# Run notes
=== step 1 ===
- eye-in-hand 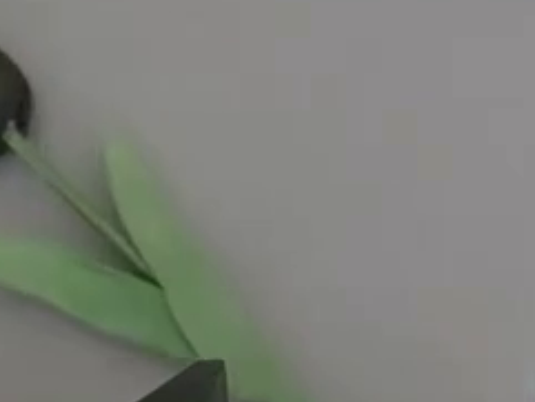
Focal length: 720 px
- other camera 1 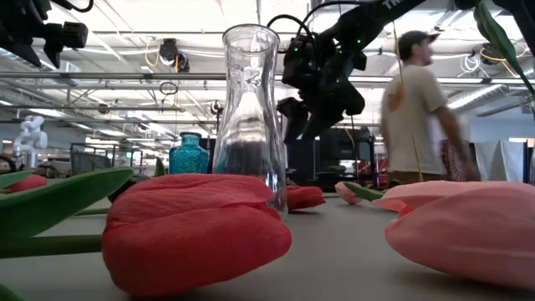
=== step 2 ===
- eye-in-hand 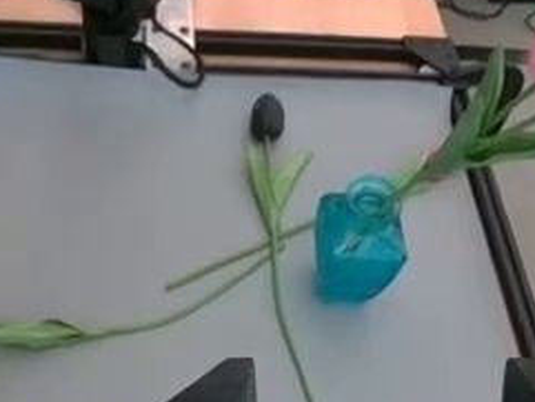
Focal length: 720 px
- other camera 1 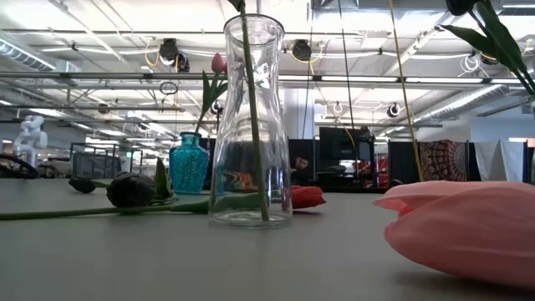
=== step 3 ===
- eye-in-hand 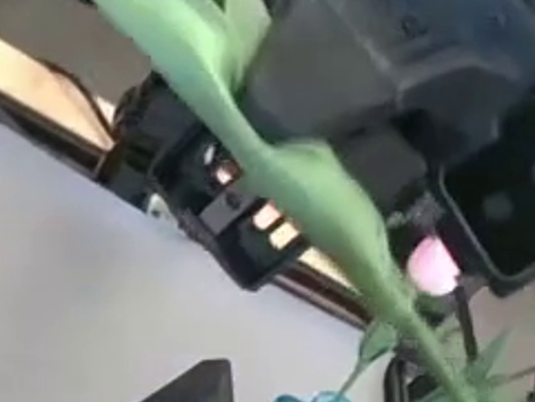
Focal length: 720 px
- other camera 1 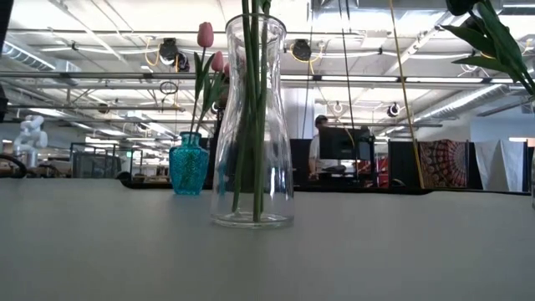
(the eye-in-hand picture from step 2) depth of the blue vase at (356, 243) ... 55.9 cm
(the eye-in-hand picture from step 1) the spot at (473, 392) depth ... 19.9 cm
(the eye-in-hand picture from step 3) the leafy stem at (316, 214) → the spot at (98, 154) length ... 66.1 cm
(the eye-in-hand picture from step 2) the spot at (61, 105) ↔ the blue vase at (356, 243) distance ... 34.4 cm
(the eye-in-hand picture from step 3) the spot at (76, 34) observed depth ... 256.6 cm
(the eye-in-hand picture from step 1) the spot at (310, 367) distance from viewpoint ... 20.1 cm
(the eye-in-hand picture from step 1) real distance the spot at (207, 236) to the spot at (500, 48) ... 11.0 cm
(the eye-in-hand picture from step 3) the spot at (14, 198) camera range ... 67.5 cm
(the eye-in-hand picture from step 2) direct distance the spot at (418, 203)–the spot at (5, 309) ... 39.3 cm
